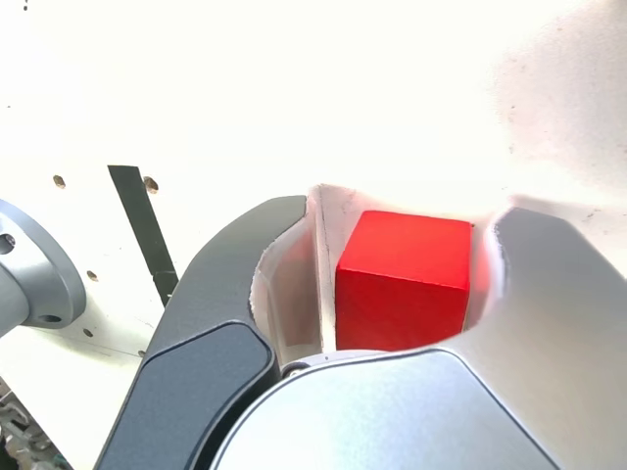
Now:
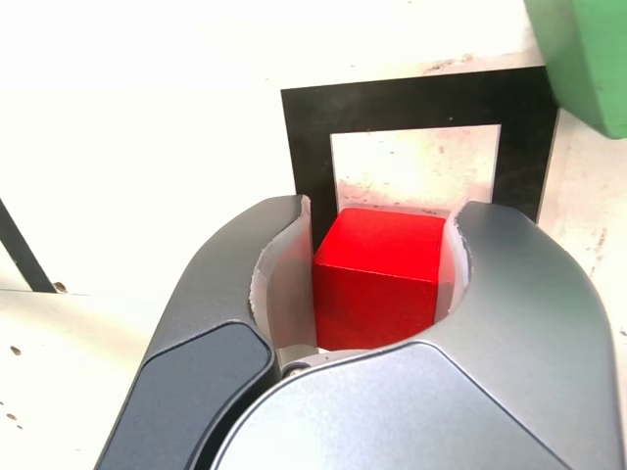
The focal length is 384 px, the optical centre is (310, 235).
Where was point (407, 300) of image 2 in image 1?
moved
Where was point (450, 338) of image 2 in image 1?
on the gripper
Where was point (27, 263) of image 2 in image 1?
hidden
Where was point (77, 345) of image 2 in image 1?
hidden
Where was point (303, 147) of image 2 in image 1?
hidden
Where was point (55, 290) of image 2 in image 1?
hidden
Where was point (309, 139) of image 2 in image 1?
hidden
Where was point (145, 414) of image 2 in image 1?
on the gripper
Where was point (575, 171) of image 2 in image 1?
out of view
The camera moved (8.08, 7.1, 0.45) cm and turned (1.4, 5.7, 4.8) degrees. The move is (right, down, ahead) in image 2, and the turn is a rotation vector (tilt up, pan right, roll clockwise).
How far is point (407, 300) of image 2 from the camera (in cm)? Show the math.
In image 1: it moved, so can't triangulate
Depth by eye ≈ 11.6 cm
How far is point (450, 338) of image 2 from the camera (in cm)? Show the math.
In image 1: it moves with the camera, so can't triangulate
Depth by eye ≈ 6.3 cm
